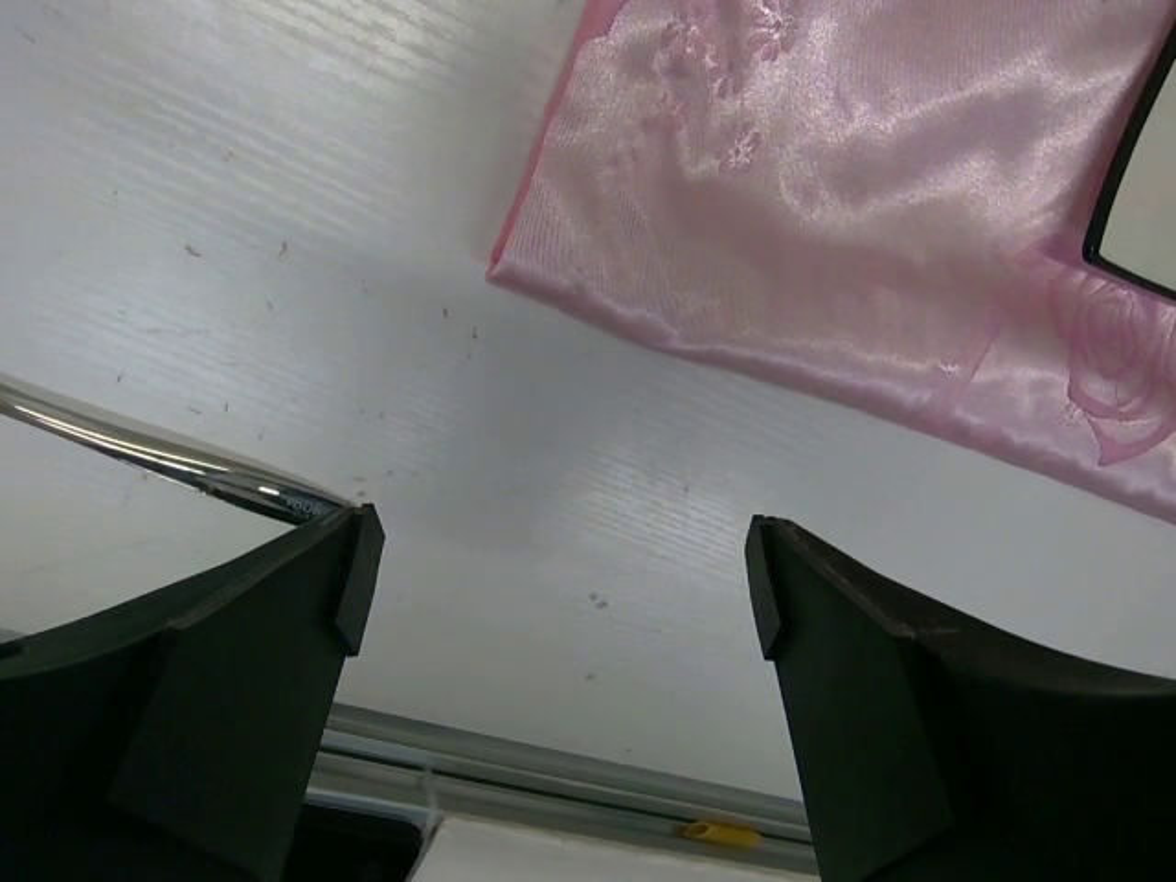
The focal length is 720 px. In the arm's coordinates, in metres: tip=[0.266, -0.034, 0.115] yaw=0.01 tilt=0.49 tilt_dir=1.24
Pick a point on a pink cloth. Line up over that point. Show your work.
Pink cloth: at (827, 197)
Where the gripper would land: (517, 370)
Error right in the picture ≈ 0.100 m
Error up in the picture ≈ 0.055 m
Picture right, in the arm's axes = (cos(yaw), sin(yaw)) = (cos(0.01), sin(0.01)) = (1.000, 0.010)
Picture up, in the arm's axes = (-sin(yaw), cos(yaw)) = (-0.010, 1.000)
Move = error right · picture right + error up · picture up = 0.100 · (1.000, 0.010) + 0.055 · (-0.010, 1.000) = (0.099, 0.056) m
New position = tip + move = (0.266, -0.034) + (0.099, 0.056) = (0.365, 0.022) m
Length of the move = √(0.099² + 0.056²) = 0.114 m
Lined up already (within 0.02 m)? 0.114 ≥ 0.02, so no
